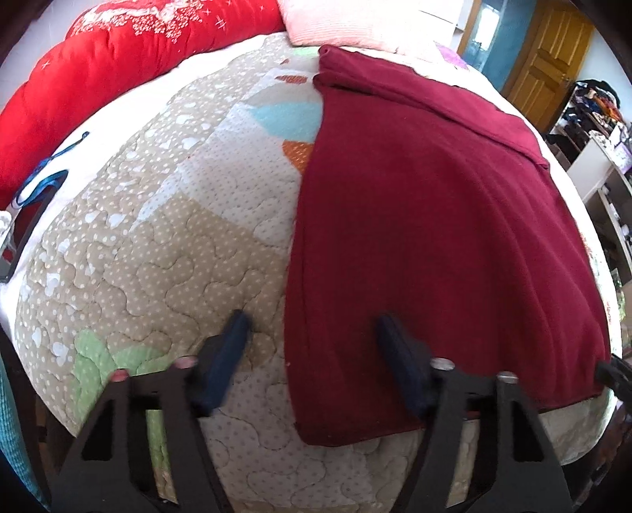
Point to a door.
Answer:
[549,63]

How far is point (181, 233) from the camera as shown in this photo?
0.127 m

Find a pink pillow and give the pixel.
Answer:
(348, 19)

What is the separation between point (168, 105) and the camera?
0.195 meters

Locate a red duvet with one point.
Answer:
(79,79)

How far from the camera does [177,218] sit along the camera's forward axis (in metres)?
0.132

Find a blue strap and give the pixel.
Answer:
[40, 185]

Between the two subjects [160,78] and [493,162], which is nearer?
[493,162]

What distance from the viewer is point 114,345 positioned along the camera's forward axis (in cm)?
8.9

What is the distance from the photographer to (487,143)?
222 millimetres

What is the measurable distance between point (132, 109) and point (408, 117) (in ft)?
1.172

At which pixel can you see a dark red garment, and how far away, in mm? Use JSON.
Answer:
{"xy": [427, 220], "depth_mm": 140}

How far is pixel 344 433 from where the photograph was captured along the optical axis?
0.080m

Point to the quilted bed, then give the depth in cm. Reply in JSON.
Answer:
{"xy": [157, 252], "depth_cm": 11.9}

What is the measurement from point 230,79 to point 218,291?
0.295 metres

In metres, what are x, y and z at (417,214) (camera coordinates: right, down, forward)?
(0.066, -0.028, 0.141)

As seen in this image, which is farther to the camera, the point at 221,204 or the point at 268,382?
the point at 221,204

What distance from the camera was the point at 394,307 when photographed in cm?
11.4

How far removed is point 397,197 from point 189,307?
13.7 cm

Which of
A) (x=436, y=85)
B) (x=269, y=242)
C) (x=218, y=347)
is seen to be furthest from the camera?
(x=436, y=85)

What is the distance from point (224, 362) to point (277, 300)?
0.148 feet

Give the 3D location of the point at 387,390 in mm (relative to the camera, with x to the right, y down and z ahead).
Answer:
(33, 58, 93)

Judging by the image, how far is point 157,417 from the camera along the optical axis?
7.7 centimetres
